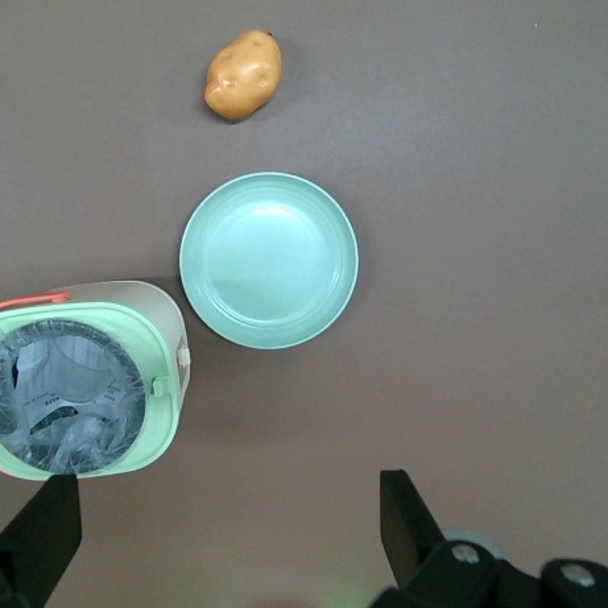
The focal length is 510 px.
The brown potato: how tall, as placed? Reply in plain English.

Its top is 2.1 inches up.

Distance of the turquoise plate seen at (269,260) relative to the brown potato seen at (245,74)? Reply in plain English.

About 7.9 inches apart.

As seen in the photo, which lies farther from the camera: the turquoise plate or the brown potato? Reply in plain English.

I think the turquoise plate.

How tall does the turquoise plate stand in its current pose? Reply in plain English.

It's 0.7 inches tall.

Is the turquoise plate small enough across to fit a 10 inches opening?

yes

